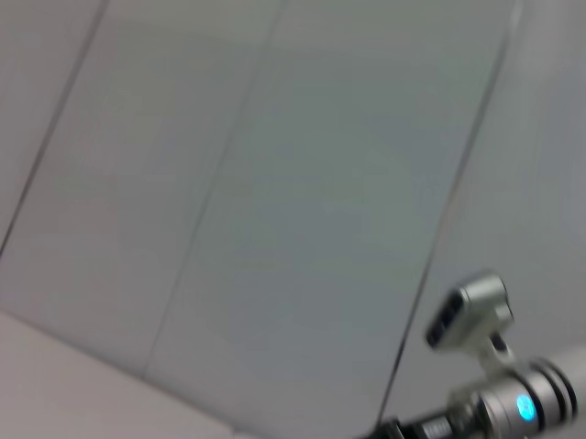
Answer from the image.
distant one of the point at (39, 167), the point at (283, 310): The point at (39, 167).
measured distance the point at (68, 359) to the point at (283, 310): 0.352 m.
camera-nearest of the point at (68, 359) and the point at (556, 117): The point at (556, 117).
the point at (500, 45) camera distance: 0.810 m.
measured depth of the point at (542, 19): 0.793 m.
the point at (368, 71) depth estimate: 0.879 m.
